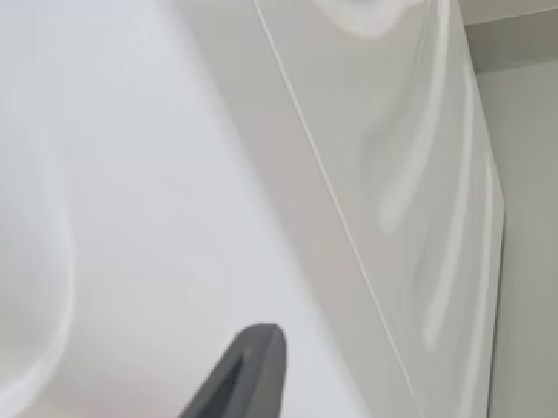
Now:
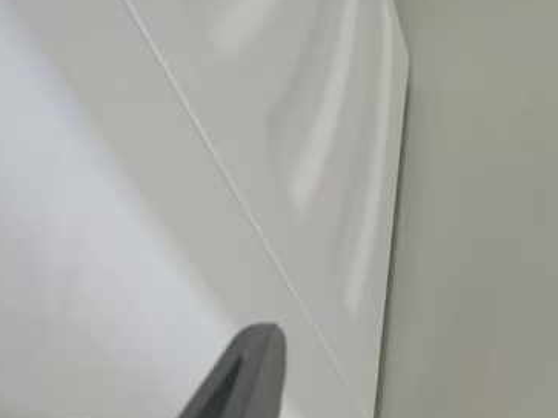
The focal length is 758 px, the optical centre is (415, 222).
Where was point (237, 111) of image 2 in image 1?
[391, 272]
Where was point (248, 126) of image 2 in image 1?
[397, 283]
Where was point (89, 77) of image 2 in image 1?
[311, 259]
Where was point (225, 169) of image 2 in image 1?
[383, 320]
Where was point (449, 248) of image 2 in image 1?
[543, 383]
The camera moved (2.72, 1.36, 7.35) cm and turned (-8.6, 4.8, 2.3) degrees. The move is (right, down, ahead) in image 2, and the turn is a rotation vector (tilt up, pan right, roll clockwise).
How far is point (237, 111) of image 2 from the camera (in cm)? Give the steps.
In image 1: (391, 272)
Lens distortion: small
With the camera's turn undone = (391, 272) rotated by (8.6, -4.8, -2.3) degrees = (327, 160)
Parallax in x = 327 - 237 = 90 px
Pixels from centre = 327 - 415 = -88 px
Depth = (focal length · move right - pixels from centre · move ahead) / parallax = (758 · 2.72 - (-88) · 7.35) / 90 = (2061.76 - (-646.8)) / 90 = 2708.56 / 90 = 30.1 cm
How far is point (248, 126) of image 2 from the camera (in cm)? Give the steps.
In image 1: (397, 283)
Lens distortion: small
With the camera's turn undone = (397, 283) rotated by (8.6, -4.8, -2.3) degrees = (333, 171)
Parallax in x = 333 - 248 = 85 px
Pixels from centre = 333 - 415 = -82 px
Depth = (focal length · move right - pixels from centre · move ahead) / parallax = (758 · 2.72 - (-82) · 7.35) / 85 = (2061.76 - (-602.7)) / 85 = 2664.46 / 85 = 31.3 cm
